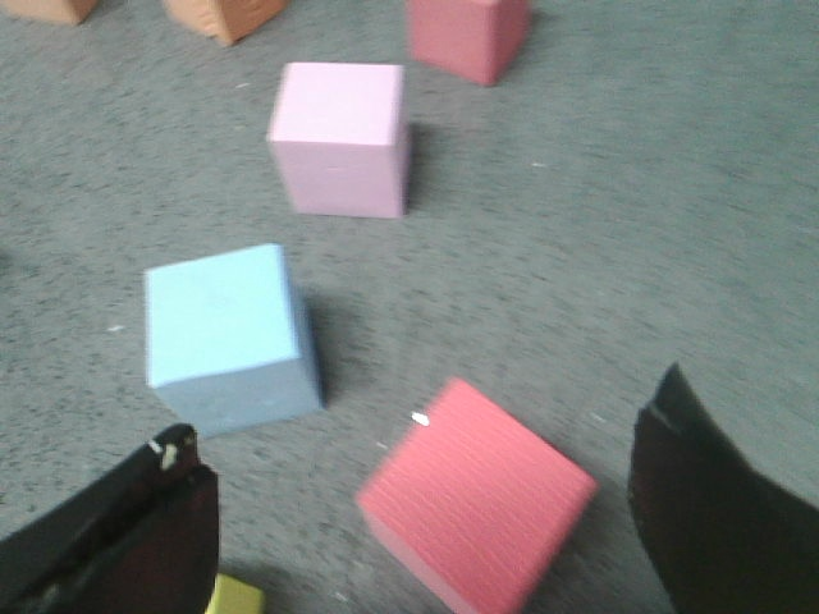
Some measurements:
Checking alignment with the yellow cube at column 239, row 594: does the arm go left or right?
left
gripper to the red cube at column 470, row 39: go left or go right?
right
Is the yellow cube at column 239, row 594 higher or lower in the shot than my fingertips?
lower
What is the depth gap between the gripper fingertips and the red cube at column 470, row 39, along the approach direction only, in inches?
roughly 13.1 inches
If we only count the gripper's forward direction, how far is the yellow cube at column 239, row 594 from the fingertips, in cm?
roughly 8.0 centimetres
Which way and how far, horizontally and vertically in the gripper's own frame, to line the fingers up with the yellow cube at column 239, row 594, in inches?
2.5 inches left, 4.5 inches down
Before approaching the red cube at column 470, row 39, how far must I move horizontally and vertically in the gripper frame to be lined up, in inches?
1.4 inches right, 3.2 inches up
